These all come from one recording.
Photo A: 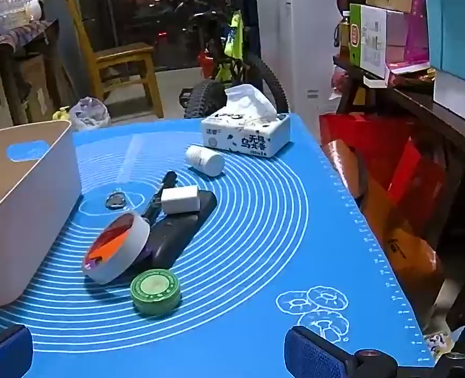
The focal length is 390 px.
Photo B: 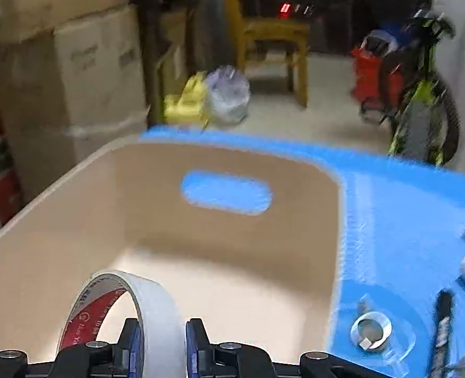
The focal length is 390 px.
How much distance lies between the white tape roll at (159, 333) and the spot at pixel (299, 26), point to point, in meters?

About 2.01 meters.

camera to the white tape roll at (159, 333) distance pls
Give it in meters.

About 0.11 meters.

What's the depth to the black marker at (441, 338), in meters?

About 0.28 meters.

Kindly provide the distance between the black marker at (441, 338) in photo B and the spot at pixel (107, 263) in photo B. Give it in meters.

About 0.31 meters.

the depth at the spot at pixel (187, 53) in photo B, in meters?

About 1.72 meters.

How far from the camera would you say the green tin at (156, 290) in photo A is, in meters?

About 0.36 meters.

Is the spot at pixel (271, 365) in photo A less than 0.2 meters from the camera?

No.

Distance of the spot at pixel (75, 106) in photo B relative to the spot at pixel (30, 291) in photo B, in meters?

About 0.73 meters.

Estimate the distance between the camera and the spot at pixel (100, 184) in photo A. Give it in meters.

About 0.61 meters.

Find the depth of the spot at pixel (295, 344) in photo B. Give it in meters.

About 0.29 meters.

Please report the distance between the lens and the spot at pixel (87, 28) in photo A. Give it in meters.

About 2.74 meters.

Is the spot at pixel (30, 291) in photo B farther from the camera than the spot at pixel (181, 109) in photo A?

No.

